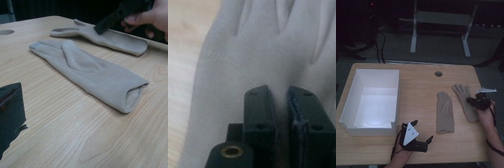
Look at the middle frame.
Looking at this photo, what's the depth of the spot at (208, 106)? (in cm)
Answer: about 10.3 centimeters
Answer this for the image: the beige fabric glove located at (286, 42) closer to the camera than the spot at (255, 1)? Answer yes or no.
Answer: yes
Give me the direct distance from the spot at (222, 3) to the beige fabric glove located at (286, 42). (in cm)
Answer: about 6.8 centimeters
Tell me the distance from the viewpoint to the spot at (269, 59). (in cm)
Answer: about 10.5 centimeters
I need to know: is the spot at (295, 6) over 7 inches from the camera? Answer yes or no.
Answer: no
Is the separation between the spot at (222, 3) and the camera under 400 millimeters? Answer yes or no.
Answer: yes
